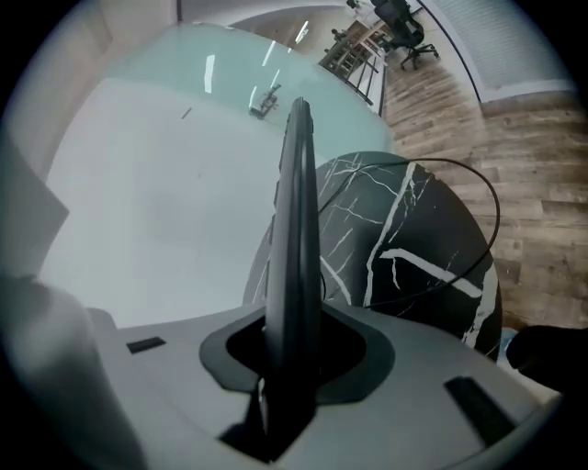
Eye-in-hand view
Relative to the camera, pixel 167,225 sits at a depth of 21.3 in.
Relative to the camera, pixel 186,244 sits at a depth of 23.1 in.
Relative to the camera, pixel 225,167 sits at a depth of 24.6 in.
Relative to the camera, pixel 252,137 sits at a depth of 25.7 in.
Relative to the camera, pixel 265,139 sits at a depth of 26.9 in.
